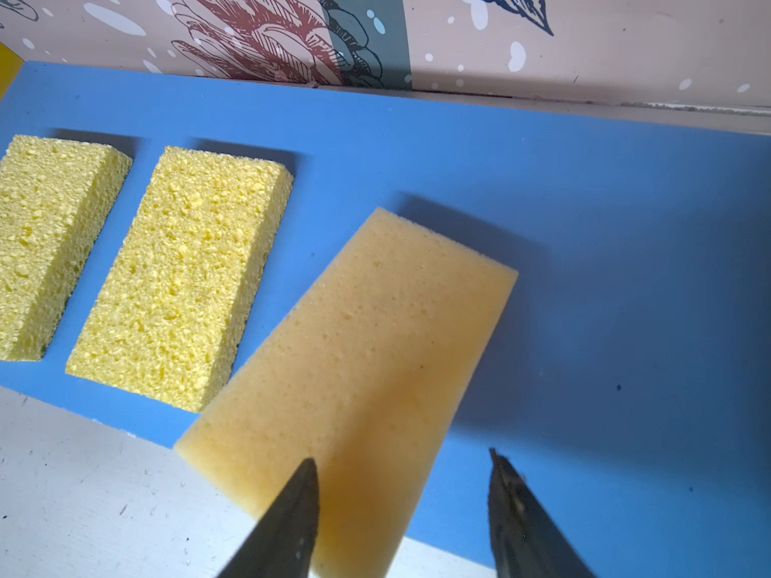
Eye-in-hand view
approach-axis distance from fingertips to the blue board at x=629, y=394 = 46mm
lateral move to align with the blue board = 93mm right
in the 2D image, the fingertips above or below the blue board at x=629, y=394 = below
